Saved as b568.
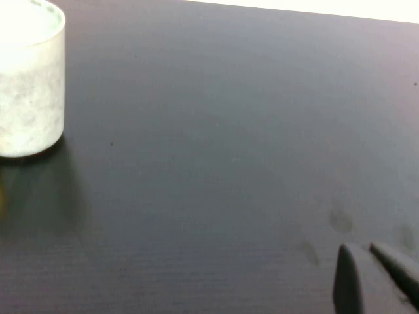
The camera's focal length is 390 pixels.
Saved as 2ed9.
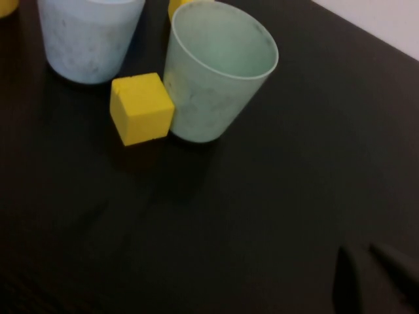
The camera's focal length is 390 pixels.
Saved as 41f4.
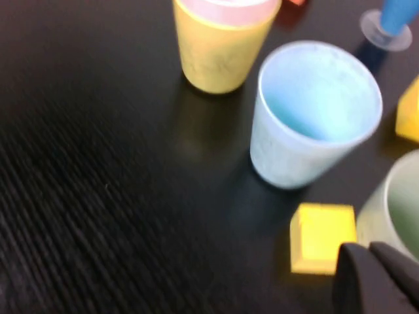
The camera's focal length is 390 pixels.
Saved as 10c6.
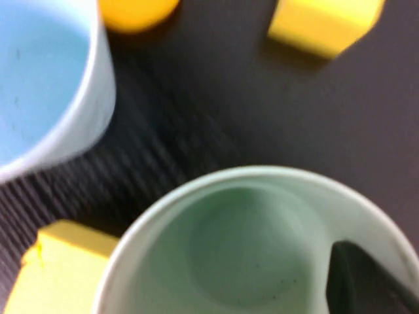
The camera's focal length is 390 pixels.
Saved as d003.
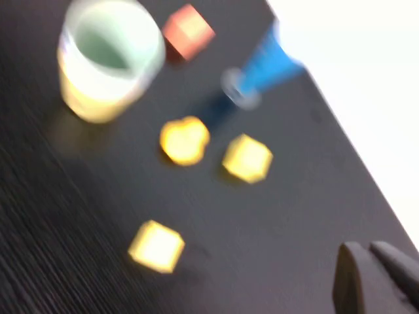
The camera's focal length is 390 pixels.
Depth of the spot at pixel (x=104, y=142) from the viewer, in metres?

0.453m

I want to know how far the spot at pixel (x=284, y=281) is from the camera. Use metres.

0.511m

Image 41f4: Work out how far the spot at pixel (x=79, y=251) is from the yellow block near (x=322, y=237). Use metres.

0.170m

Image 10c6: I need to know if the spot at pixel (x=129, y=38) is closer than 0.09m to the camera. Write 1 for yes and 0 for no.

0

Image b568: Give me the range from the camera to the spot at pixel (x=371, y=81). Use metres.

0.382m

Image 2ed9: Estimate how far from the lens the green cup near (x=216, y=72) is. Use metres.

0.260m

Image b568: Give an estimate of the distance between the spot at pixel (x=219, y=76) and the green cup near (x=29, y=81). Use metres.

0.174m

